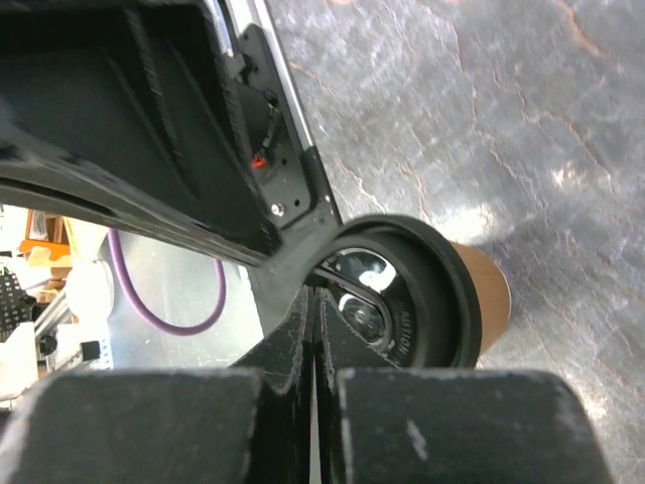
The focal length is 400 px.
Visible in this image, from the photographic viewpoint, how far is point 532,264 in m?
0.216

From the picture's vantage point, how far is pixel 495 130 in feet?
0.757

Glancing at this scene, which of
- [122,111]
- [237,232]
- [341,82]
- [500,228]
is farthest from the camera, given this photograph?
[341,82]

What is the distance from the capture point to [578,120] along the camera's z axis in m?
0.203

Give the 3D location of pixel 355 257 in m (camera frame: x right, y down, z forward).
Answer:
(0.015, 0.006, 0.166)

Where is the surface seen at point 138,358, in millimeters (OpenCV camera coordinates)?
(-247, 157, 531)

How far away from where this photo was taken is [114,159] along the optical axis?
96 millimetres

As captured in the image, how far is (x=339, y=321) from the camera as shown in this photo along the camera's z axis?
0.109 meters

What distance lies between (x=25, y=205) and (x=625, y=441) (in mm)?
261

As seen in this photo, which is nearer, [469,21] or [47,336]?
[469,21]

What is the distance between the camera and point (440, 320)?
148 millimetres

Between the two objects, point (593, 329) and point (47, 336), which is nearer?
point (593, 329)

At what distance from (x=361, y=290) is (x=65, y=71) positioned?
11.8cm

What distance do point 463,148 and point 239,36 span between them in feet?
0.854

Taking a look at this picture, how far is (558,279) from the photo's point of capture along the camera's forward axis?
0.207 m

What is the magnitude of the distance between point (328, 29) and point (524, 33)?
0.158 metres

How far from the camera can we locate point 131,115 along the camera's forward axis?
10.3 cm

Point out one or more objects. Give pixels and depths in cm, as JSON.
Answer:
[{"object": "mottled grey tabletop", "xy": [504, 121], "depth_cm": 22.7}]
